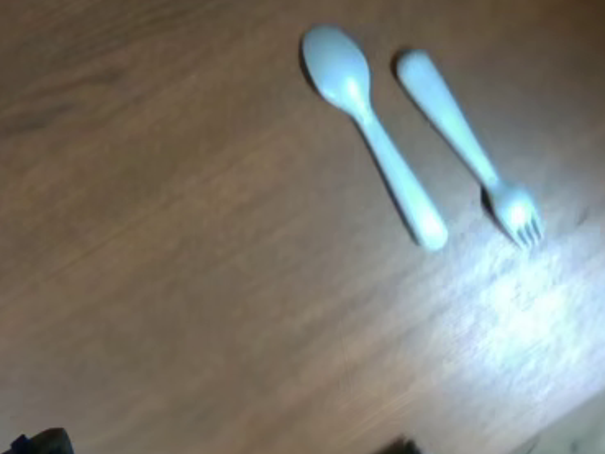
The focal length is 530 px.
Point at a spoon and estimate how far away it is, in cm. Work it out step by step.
Position in the image: (335, 61)
Endpoints: (316, 26), (429, 250)
Size in pixels = √((429 − 316)² + (250 − 26)²) = 251 px
Real size ≈ 15.7 cm
Depth = focal length × real size ÷ size in pixels = 530 × 15.7 ÷ 251 = 33.2 cm
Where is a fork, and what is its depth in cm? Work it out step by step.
Position in the image: (510, 200)
Endpoints: (405, 52), (538, 244)
Size in pixels = √((538 − 405)² + (244 − 52)²) = 234 px
Real size ≈ 16.1 cm
Depth = focal length × real size ÷ size in pixels = 530 × 16.1 ÷ 234 = 36.5 cm
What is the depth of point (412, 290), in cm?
37.1
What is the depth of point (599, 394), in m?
0.423
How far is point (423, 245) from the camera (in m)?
0.357
